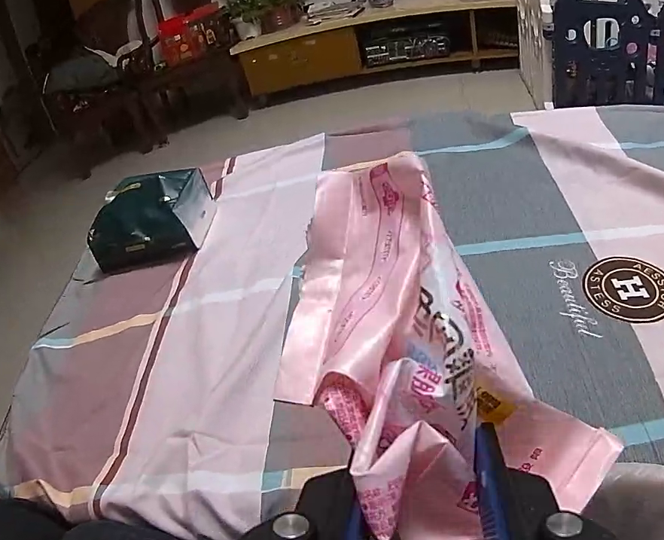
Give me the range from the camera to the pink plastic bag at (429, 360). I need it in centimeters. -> 10.6 cm
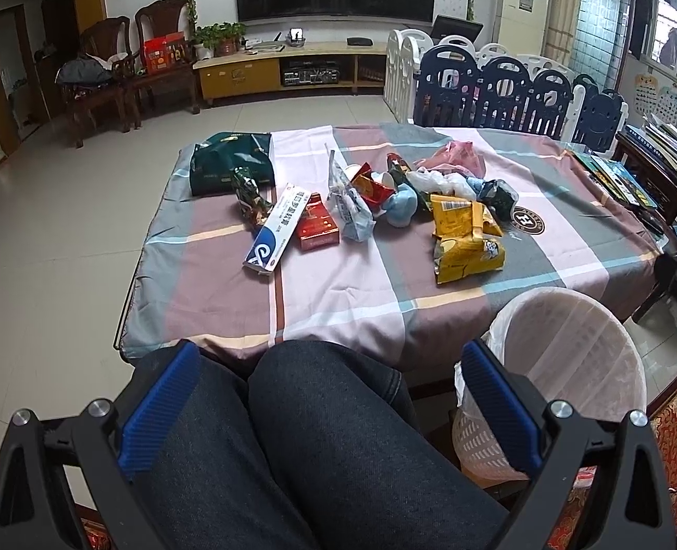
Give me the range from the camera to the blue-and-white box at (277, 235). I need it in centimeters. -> 42.1 cm
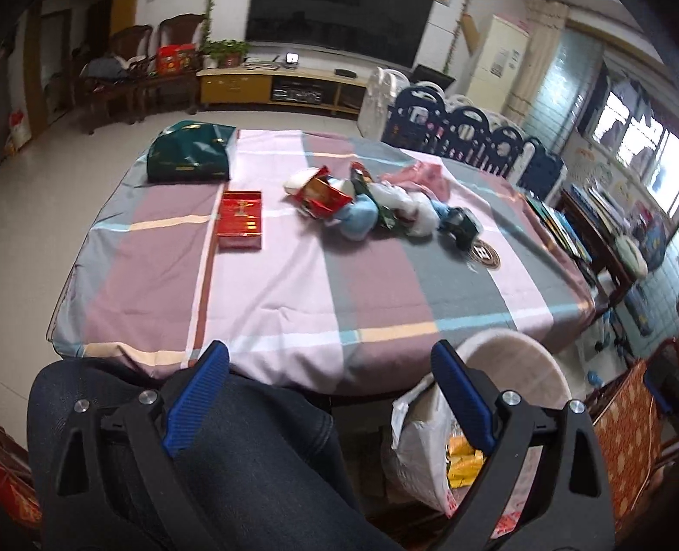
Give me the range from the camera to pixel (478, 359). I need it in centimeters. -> 31.0 cm
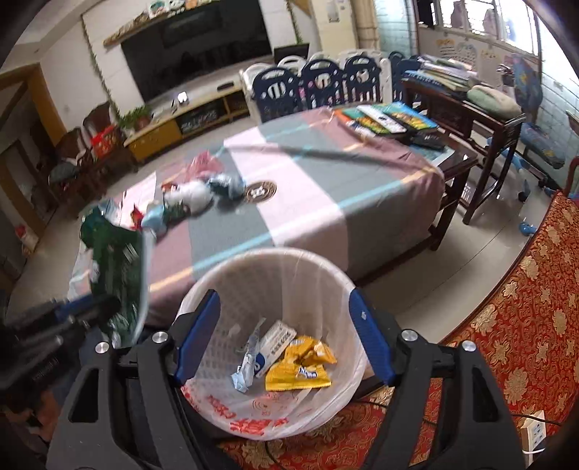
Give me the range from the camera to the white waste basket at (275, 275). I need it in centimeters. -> 37.4 cm
